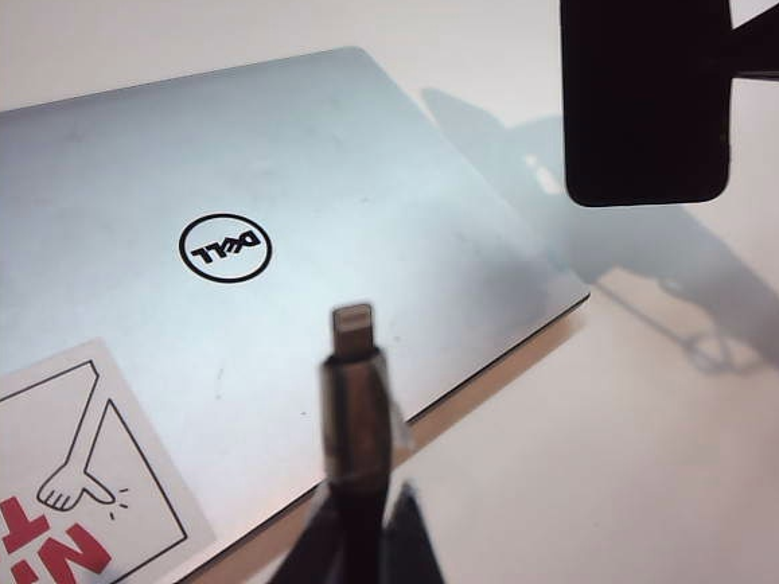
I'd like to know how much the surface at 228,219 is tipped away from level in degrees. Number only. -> 0
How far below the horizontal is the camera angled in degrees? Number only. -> 52
